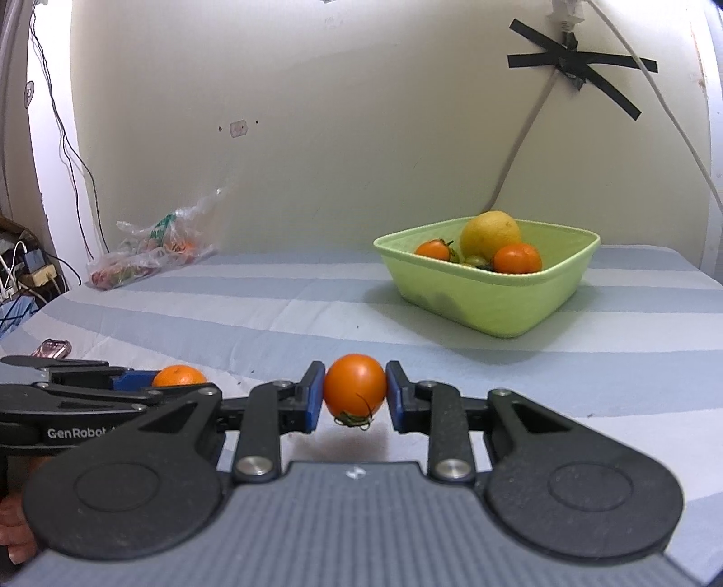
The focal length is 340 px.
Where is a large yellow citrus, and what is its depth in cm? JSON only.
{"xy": [490, 235], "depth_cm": 30.4}
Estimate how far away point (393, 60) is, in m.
0.373
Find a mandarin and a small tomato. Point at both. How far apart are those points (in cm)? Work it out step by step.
Mandarin: pixel (179, 375), depth: about 17.8 cm
Small tomato: pixel (355, 390), depth: about 12.4 cm
Gap across the image: about 10.6 cm
Depth gap = 17.8 - 12.4 = 5.4 cm
Total distance = sqrt(gap across the image^2 + depth gap^2) = sqrt(10.6^2 + 5.4^2) = 11.9 cm
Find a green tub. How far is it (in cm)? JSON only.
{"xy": [488, 307], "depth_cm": 21.6}
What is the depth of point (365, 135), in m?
0.435
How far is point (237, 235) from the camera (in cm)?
57.8
